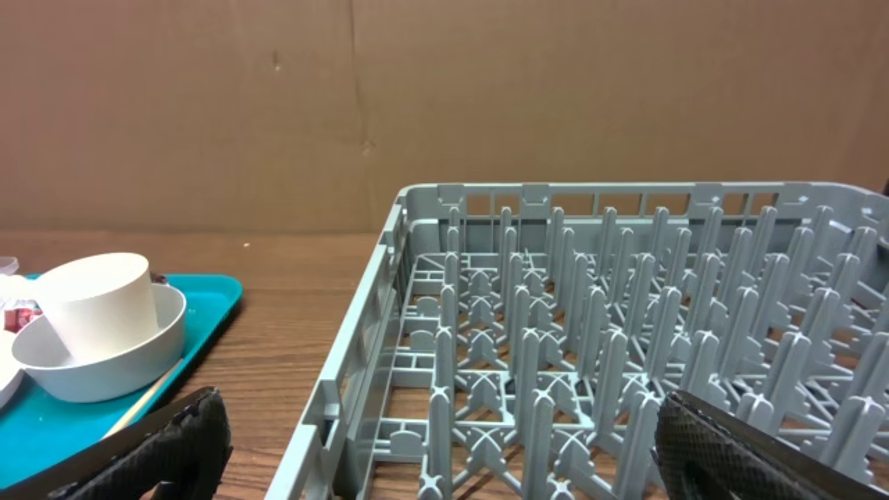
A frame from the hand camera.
Q1. Was the camera aimed too far right to have the cup at (93,297) centred?
Options: yes | no
A1. yes

Q2. Suppose the gripper grabbed at its current spot and missed the cup at (93,297); from the camera's view, was the miss to the left or right of the cup at (93,297)?
Options: right | left
A2. right

